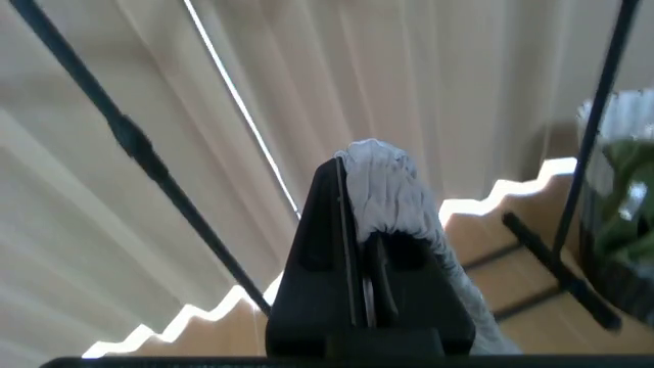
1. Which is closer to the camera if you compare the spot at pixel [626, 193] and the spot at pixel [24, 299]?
spot at pixel [626, 193]
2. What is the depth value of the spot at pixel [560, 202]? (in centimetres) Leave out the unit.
107.5
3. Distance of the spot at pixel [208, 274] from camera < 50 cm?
no
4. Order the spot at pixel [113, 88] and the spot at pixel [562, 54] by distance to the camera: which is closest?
spot at pixel [113, 88]
